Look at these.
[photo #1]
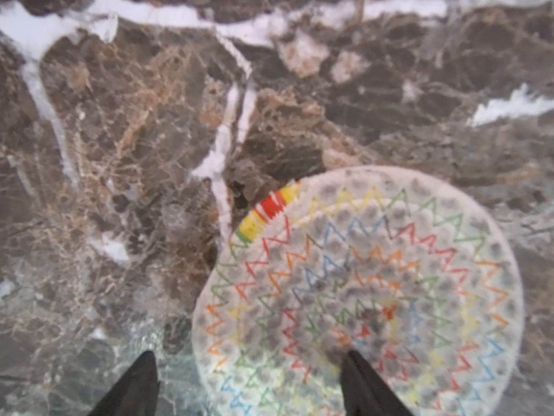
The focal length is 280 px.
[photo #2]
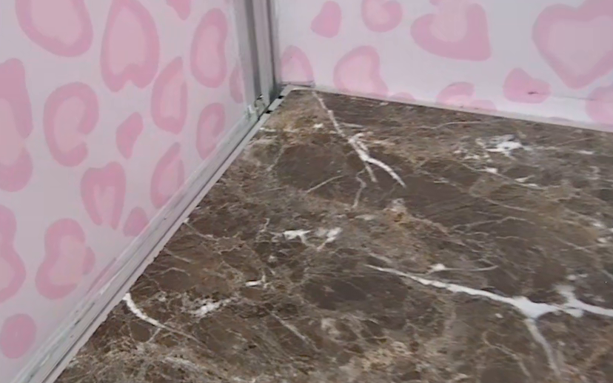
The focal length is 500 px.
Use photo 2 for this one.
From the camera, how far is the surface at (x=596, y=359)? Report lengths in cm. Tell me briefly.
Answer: About 30.7 centimetres.
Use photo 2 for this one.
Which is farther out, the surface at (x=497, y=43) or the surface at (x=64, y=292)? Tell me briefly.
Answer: The surface at (x=497, y=43) is deeper.
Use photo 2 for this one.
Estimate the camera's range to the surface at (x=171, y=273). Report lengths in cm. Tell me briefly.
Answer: Around 36.6 centimetres.
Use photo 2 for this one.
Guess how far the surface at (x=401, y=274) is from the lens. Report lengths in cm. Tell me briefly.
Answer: 35.9 centimetres.
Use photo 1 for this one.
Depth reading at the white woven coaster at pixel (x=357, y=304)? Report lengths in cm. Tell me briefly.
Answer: 9.5 centimetres from the camera.
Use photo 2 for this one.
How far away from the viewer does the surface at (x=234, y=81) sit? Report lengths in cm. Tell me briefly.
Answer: Estimated at 57.3 centimetres.
